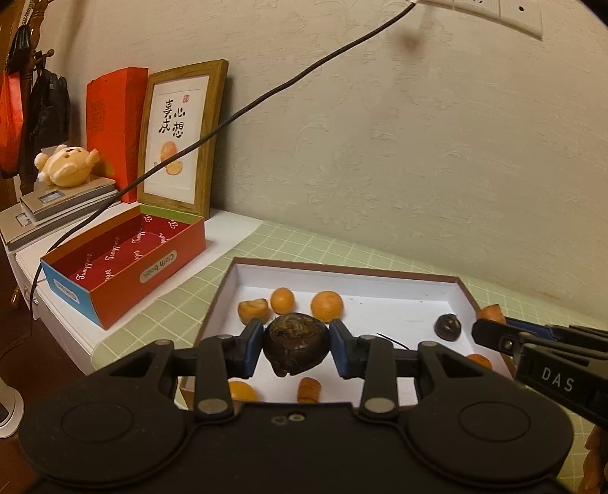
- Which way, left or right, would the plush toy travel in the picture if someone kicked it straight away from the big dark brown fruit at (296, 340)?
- left
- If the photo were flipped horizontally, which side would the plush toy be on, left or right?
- right
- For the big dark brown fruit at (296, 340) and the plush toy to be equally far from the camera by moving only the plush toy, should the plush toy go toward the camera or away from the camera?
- toward the camera
